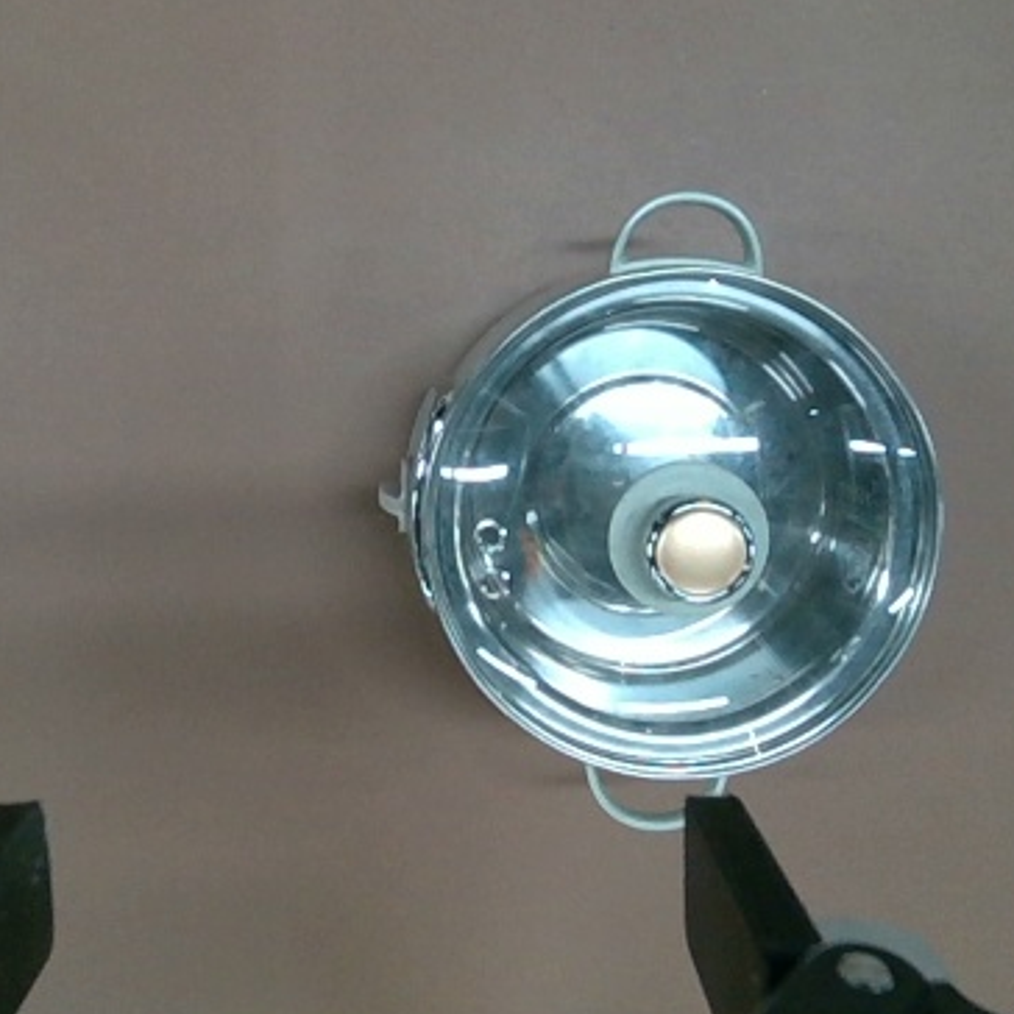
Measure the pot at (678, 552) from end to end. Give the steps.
Physical size ≈ 24.8 cm
Edge pixels: (488, 695), (863, 337)
Size in the image = √((863 − 488)² + (695 − 337)²) = 518 px
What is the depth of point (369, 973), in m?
0.663
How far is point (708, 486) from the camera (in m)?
0.475
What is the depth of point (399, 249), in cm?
62.6
